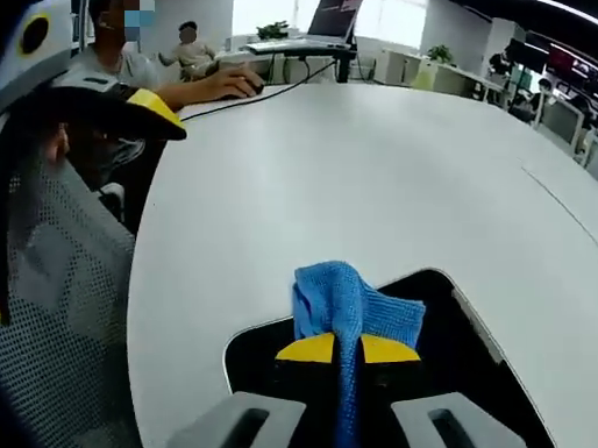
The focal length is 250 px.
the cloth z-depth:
11.7 centimetres.
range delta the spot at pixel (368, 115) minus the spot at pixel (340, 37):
-16.1 centimetres.
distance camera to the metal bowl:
Can't see any metal bowl.
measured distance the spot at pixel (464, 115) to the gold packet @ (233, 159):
Not visible.
